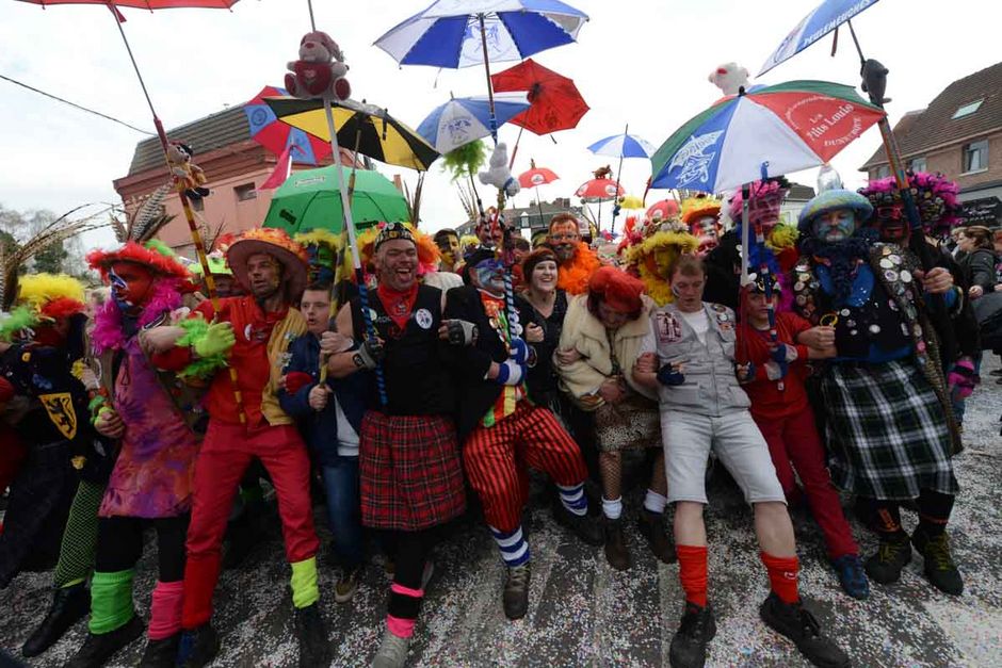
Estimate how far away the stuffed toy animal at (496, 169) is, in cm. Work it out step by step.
Endpoints: (497, 143), (514, 196)
Real size ≈ 34.9 cm
Size in the image = sqrt((514 - 497)^2 + (196 - 143)^2) = 56 px
Focal length ≈ 440 px
Depth = focal length * real size / size in the image = 440 * 34.9 / 56 = 274.2 cm
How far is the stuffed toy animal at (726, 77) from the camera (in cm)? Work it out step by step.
Endpoints: (708, 79), (748, 79)
Real size ≈ 24.2 cm
Size in the image = 748 - 708 = 40 px
Depth = focal length * real size / size in the image = 440 * 24.2 / 40 = 266.2 cm
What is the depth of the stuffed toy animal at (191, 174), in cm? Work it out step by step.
Endpoints: (177, 142), (196, 199)
Real size ≈ 32.1 cm
Size in the image = sqrt((196 - 177)^2 + (199 - 142)^2) = 60 px
Depth = focal length * real size / size in the image = 440 * 32.1 / 60 = 235.4 cm
